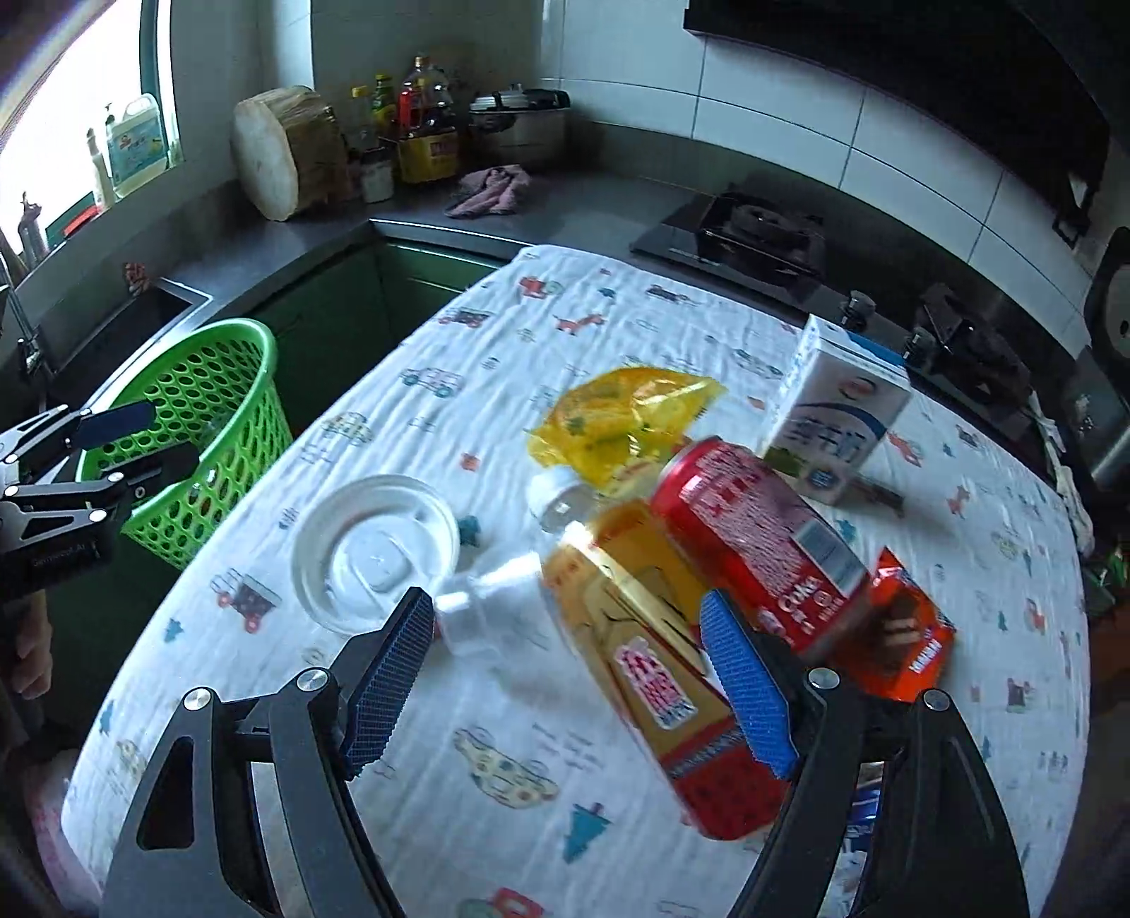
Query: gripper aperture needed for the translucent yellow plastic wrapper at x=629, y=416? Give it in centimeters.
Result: About 5.4 cm.
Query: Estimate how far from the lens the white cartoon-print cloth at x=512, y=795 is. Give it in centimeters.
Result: Close to 15.4 cm.
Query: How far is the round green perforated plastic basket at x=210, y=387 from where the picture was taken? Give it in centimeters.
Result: 38.6 cm.
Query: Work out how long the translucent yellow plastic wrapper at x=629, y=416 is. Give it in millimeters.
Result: Roughly 112 mm.
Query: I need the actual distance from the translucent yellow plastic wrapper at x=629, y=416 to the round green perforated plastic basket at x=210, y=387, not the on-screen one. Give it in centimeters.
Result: Roughly 49.1 cm in a straight line.
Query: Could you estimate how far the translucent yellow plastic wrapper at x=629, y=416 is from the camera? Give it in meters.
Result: Approximately 0.238 m.
